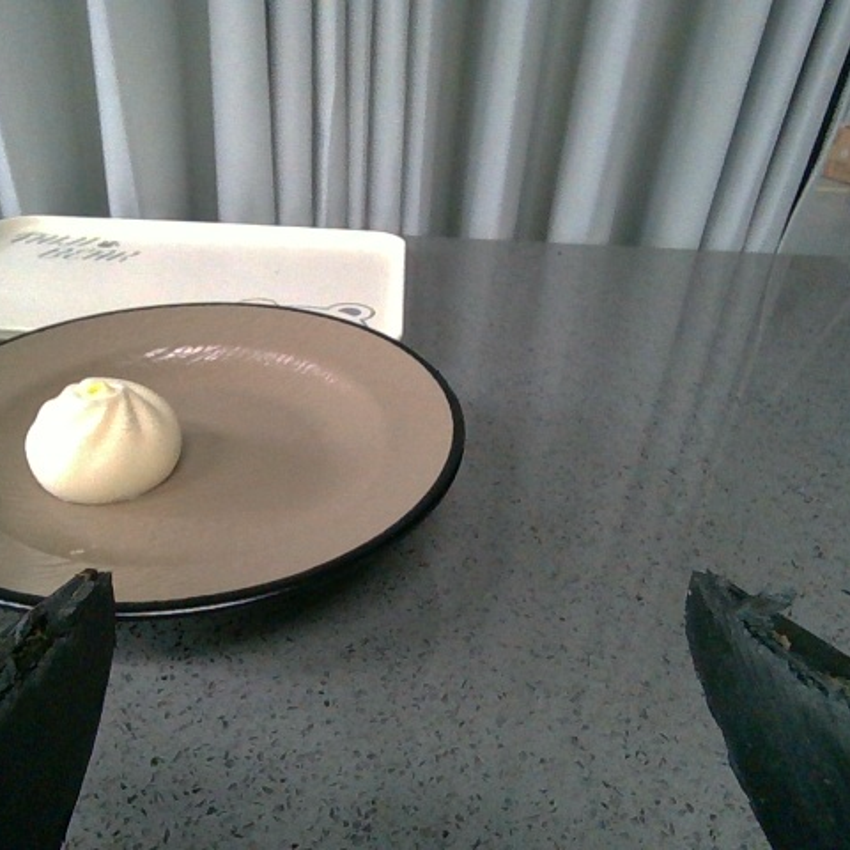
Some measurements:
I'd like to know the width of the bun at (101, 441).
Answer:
It measures about 2.3 inches.
